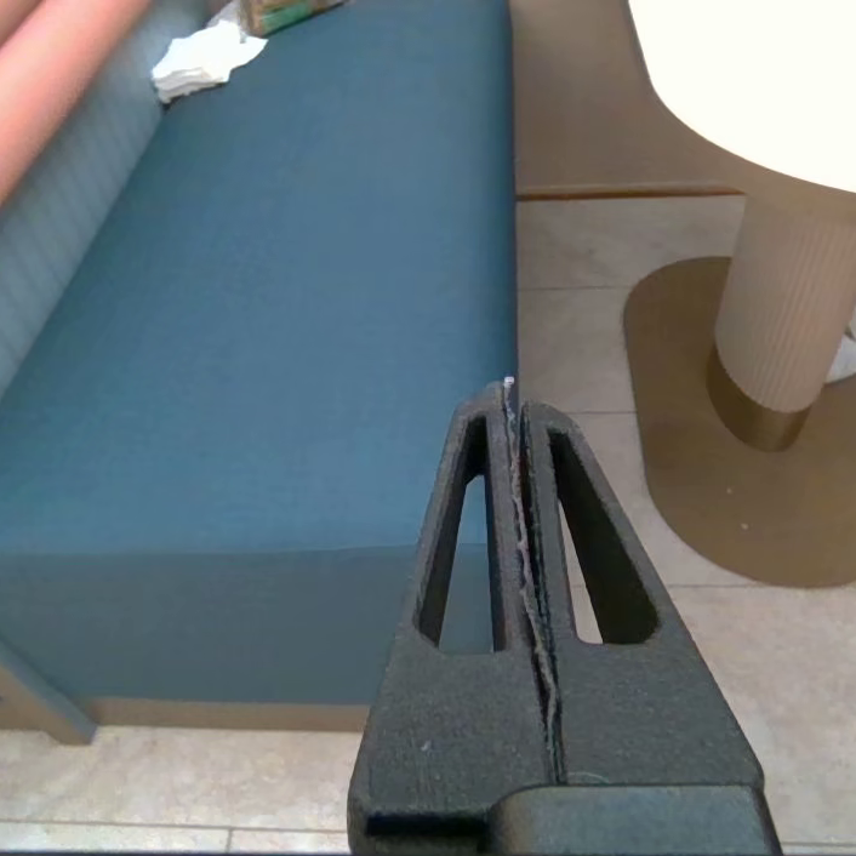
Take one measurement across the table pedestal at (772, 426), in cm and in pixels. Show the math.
Physical span ≈ 48.6 cm
Edges: (744, 219), (795, 586)
Span in pixels = sqrt((795 - 744)^2 + (586 - 219)^2) = 371 px
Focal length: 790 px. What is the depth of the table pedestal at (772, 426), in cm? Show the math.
Distance = focal length * physical span / span in pixels = 790 * 48.6 / 371 = 103.5 cm
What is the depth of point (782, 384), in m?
1.082
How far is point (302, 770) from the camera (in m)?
0.918
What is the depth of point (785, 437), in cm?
114.9
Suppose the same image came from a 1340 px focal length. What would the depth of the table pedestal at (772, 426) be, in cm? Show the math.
Distance = focal length * physical span / span in pixels = 1340 * 48.6 / 371 = 175.5 cm
